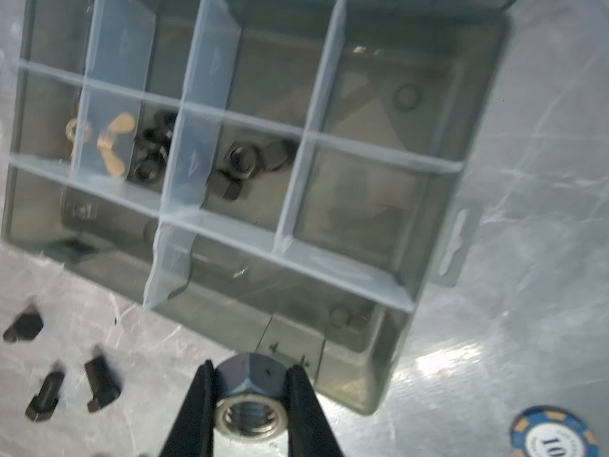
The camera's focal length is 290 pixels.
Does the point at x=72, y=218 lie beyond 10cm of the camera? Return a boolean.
true

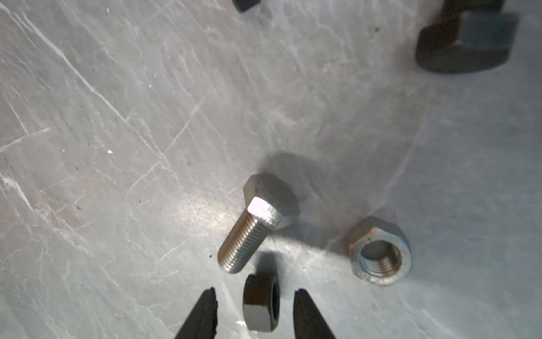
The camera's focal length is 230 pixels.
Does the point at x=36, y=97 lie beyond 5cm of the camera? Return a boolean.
true

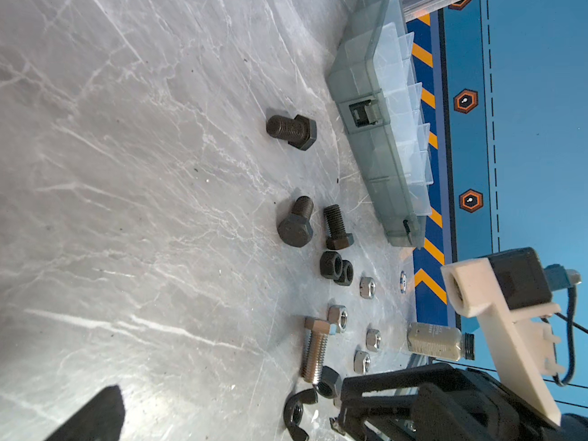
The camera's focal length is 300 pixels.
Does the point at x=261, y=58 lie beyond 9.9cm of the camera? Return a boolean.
true

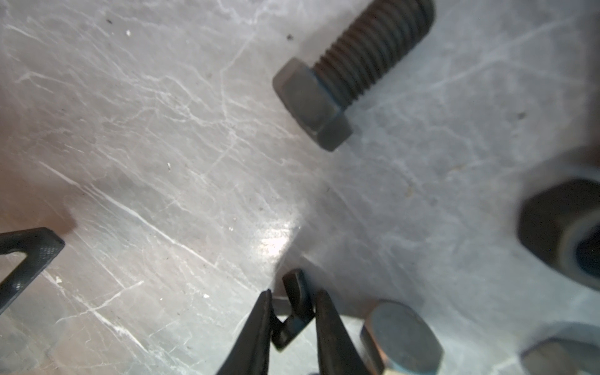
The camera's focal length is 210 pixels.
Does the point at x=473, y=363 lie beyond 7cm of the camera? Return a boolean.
true

